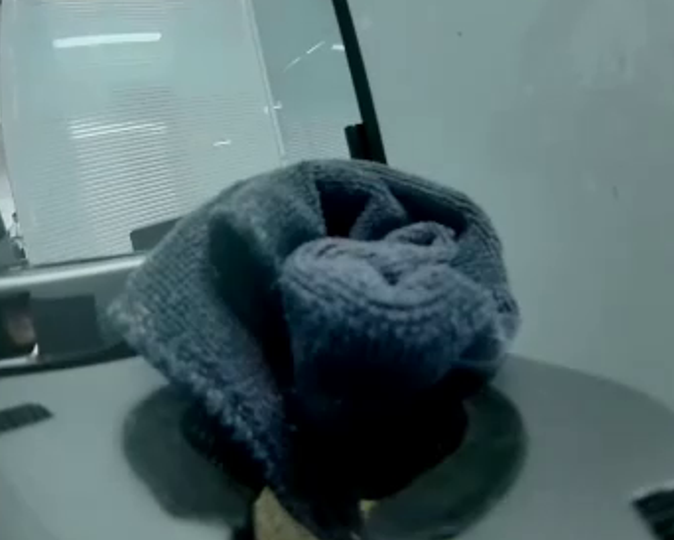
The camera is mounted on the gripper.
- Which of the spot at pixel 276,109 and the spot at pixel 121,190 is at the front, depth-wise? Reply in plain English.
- the spot at pixel 121,190
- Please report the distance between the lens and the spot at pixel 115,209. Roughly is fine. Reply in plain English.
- The spot at pixel 115,209 sits about 1148 mm away.
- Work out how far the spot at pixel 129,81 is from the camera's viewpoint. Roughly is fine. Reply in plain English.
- Estimated at 1024 mm.
